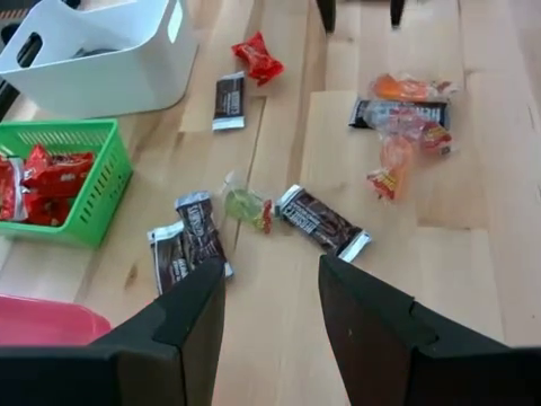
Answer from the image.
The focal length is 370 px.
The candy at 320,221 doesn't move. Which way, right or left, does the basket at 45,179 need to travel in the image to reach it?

Right.

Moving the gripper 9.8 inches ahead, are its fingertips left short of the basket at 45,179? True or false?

False.

